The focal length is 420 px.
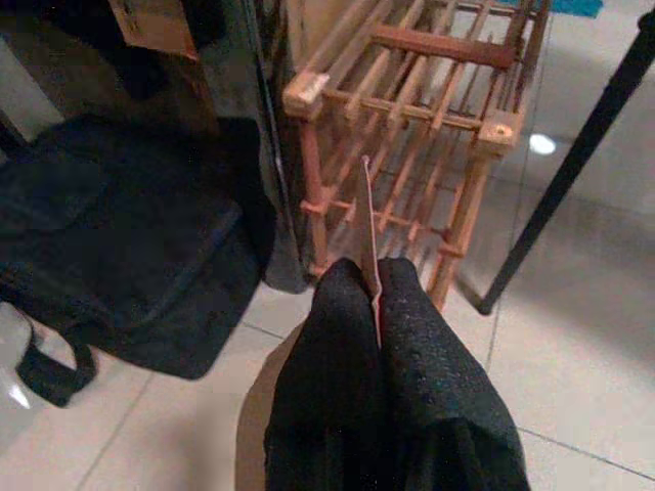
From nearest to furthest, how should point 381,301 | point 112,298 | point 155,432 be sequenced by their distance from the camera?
point 381,301 → point 112,298 → point 155,432

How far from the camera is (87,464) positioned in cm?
62.0

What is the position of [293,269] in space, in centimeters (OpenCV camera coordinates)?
(-6.5, 4.3, 72.8)

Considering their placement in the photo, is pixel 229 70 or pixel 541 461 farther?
pixel 541 461

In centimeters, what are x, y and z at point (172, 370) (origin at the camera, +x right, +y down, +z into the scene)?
(-25.1, 20.0, 66.1)

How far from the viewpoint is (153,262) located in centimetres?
57.3

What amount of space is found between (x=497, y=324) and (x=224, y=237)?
1.670 ft

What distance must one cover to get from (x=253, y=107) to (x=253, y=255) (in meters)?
0.297

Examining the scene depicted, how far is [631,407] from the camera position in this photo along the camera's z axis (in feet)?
2.216

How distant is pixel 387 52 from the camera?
1.544 feet

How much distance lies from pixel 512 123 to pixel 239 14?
0.917 feet

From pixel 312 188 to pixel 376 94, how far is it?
14.9cm

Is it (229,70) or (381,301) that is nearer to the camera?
(381,301)

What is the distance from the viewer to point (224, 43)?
0.430 metres

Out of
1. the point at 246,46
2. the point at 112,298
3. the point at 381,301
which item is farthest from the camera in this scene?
the point at 112,298

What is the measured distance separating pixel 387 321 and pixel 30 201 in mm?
748

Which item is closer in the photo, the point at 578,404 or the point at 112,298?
the point at 112,298

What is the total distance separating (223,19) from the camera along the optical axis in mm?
409

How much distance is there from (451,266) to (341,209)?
0.578 ft

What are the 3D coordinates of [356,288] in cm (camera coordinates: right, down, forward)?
(0.5, 0.8, 8.0)

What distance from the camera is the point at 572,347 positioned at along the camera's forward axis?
2.411 feet

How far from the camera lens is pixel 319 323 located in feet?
0.227

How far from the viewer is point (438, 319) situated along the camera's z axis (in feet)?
0.236
